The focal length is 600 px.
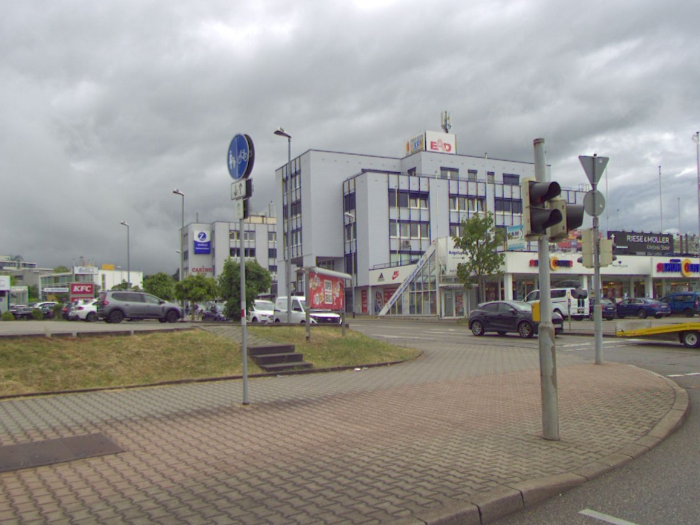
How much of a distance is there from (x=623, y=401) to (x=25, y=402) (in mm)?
7990

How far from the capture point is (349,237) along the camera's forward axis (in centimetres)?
6386

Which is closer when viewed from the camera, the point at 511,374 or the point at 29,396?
the point at 29,396

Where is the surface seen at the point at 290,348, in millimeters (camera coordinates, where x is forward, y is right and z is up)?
(11725, -1187, -1643)

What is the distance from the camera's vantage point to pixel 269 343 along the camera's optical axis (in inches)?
454

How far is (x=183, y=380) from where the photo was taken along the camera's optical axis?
9.62 meters

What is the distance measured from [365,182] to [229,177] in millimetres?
52568

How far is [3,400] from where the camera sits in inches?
304

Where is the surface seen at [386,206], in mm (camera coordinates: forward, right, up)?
(60390, 3574, 5263)

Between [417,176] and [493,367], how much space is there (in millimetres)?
51641

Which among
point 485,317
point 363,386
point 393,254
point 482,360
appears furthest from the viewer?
point 393,254

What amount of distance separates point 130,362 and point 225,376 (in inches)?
64.1

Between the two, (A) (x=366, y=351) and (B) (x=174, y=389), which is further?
(A) (x=366, y=351)

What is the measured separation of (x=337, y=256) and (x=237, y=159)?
187ft

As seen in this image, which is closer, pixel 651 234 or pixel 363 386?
pixel 363 386

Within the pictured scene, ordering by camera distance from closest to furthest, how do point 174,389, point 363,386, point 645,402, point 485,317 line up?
point 645,402 → point 174,389 → point 363,386 → point 485,317

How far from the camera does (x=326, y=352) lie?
12448 mm

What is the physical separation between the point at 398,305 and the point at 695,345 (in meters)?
30.8

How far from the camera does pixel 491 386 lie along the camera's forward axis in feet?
31.1

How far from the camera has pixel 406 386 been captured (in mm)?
9330

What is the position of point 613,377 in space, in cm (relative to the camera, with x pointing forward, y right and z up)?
(1053, 448, -190)

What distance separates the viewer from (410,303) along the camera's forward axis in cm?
4756

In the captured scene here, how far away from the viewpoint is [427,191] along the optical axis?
207 feet
